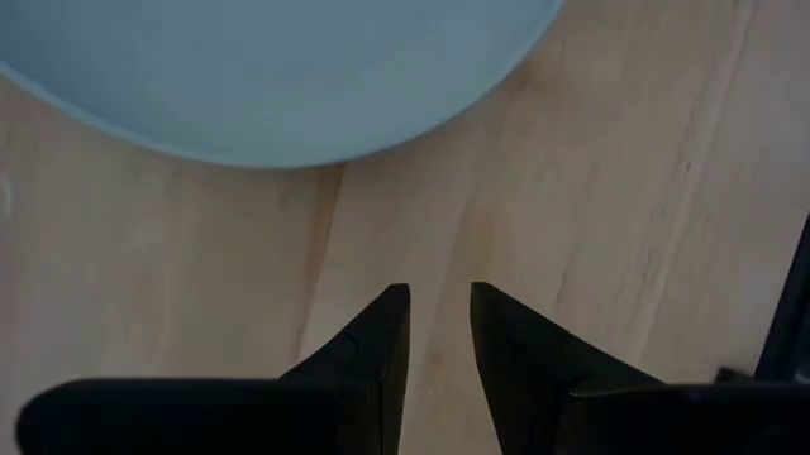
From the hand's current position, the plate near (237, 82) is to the left.
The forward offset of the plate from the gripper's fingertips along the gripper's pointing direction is 1.8 in.
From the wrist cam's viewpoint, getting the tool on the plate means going up.
